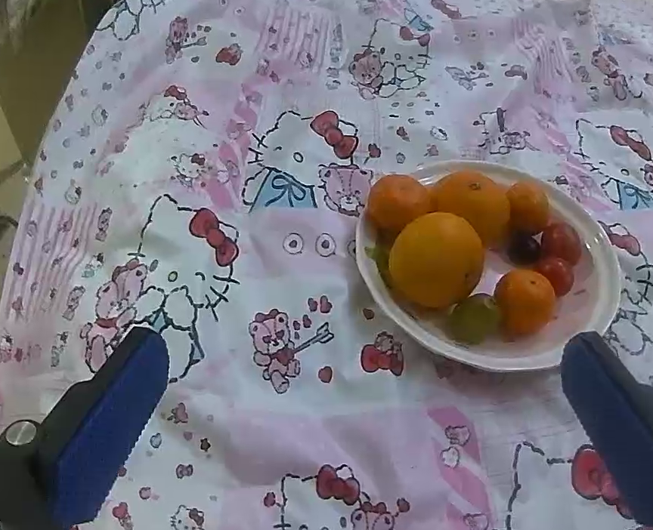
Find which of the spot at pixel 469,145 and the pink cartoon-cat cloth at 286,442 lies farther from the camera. spot at pixel 469,145
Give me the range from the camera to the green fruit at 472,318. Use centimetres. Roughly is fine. 28
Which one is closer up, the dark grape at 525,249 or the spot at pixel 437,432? spot at pixel 437,432
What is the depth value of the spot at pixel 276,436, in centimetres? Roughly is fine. 24
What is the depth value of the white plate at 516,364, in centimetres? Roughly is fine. 26
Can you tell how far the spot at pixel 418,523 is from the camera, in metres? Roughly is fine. 0.22
